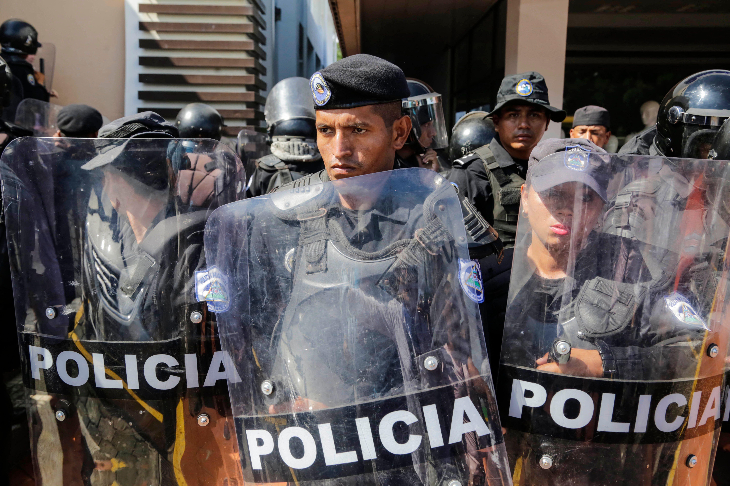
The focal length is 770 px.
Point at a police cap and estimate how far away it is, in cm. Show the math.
Location: (358, 83)
Edges: (311, 87), (405, 79)
Span in the image = sqrt((405 - 311)**2 + (87 - 79)**2) = 94 px
Actual span ~ 21.3 cm
Depth = focal length * actual span / span in the image = 770 * 21.3 / 94 = 174.5 cm
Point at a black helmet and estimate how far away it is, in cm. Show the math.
Location: (470, 134)
Edges: (449, 154), (490, 118)
Span in the image = sqrt((490 - 449)**2 + (154 - 118)**2) = 55 px
Actual span ~ 24.3 cm
Depth = focal length * actual span / span in the image = 770 * 24.3 / 55 = 340.2 cm
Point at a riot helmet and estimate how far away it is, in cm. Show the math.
Location: (292, 121)
Edges: (286, 78), (297, 161)
Span in the image = sqrt((297 - 286)**2 + (161 - 78)**2) = 84 px
Actual span ~ 34.2 cm
Depth = focal length * actual span / span in the image = 770 * 34.2 / 84 = 313.5 cm
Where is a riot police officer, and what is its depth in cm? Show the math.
Location: (505, 181)
Edges: (492, 364), (520, 73)
Span in the image = sqrt((520 - 492)**2 + (364 - 73)**2) = 292 px
Actual span ~ 96.9 cm
Depth = focal length * actual span / span in the image = 770 * 96.9 / 292 = 255.5 cm
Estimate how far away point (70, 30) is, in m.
4.622
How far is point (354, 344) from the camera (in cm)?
148.8
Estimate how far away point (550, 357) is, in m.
1.551
